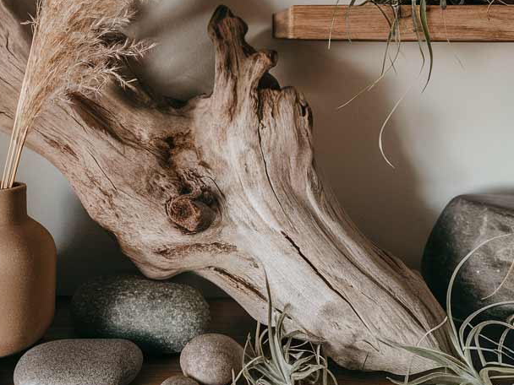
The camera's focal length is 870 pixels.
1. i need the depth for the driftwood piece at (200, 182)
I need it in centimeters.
90.6 centimeters
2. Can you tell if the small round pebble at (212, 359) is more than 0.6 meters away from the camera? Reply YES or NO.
YES
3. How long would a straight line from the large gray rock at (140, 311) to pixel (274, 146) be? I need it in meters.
0.218 meters
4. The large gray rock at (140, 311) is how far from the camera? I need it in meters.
0.892 meters
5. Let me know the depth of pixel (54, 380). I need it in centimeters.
79.8 centimeters
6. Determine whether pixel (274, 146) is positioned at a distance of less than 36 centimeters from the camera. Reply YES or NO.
NO
